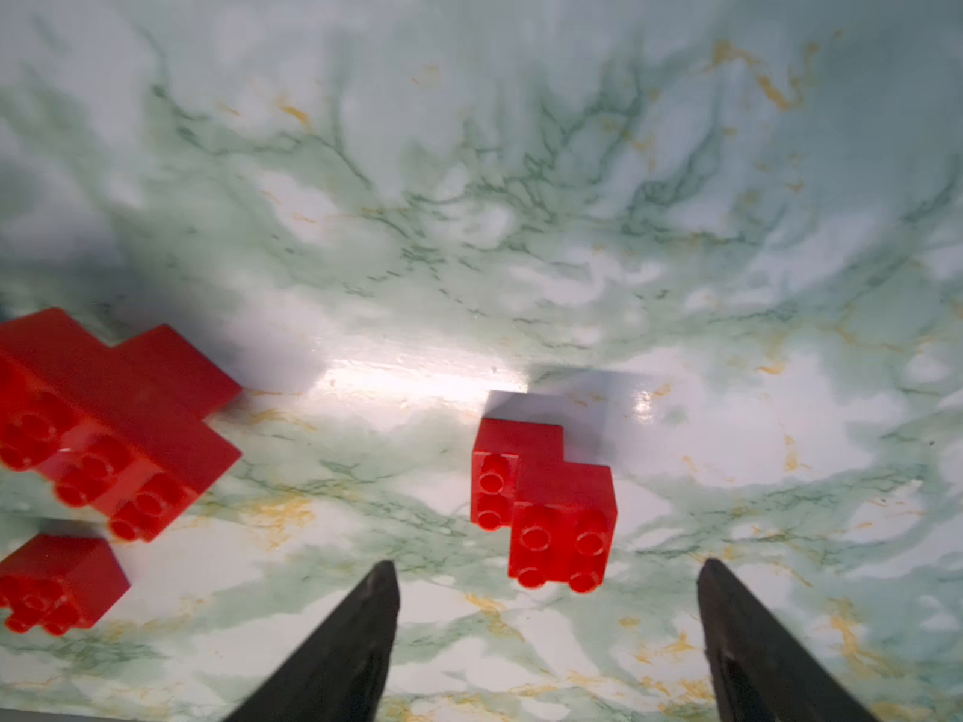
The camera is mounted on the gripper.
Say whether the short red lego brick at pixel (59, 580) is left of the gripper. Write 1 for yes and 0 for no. 1
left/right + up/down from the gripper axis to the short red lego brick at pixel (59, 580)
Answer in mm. 195 to the left, 63 down
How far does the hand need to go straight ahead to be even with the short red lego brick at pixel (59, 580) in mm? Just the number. 46
